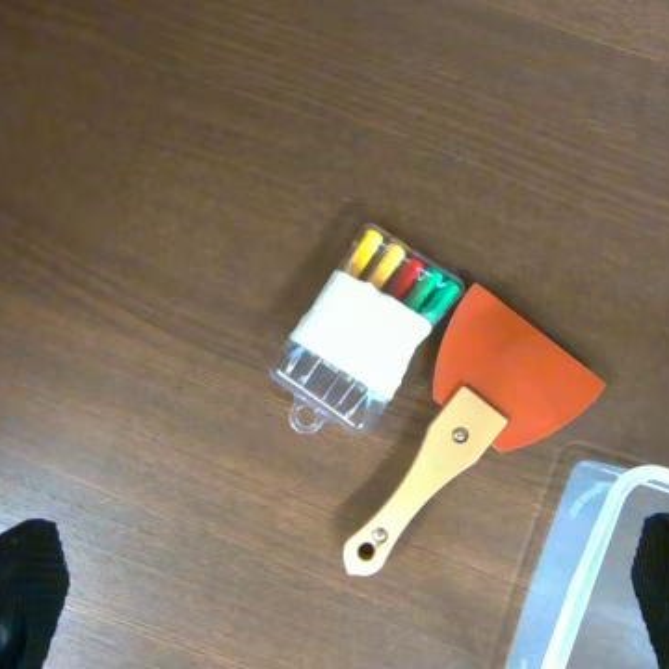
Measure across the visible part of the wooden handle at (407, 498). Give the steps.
Actual size ≈ 12.7 cm
Endpoints: (348, 571), (485, 404)
Apparent size = sqrt((485 - 348)^2 + (571 - 404)^2) = 216 px
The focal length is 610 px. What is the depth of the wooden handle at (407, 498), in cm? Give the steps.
Distance = focal length * actual size / apparent size = 610 * 12.7 / 216 = 35.9 cm
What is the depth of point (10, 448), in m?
0.388
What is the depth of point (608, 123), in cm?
37.8
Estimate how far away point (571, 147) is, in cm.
37.9
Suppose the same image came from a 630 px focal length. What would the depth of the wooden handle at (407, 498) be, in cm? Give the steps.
Distance = focal length * actual size / apparent size = 630 * 12.7 / 216 = 37.0 cm
